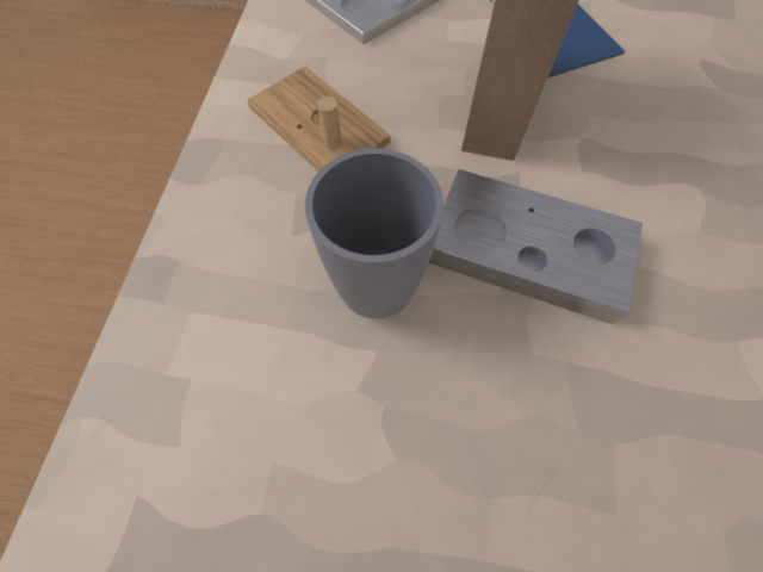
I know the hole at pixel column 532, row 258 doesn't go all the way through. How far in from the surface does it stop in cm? 0.9
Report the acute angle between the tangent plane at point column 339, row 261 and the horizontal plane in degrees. 90
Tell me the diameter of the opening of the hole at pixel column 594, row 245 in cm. 2.9
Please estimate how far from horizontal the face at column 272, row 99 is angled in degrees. 0
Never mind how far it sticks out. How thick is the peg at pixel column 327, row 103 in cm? 1.4
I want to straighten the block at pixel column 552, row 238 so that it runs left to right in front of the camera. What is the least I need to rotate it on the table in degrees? 21
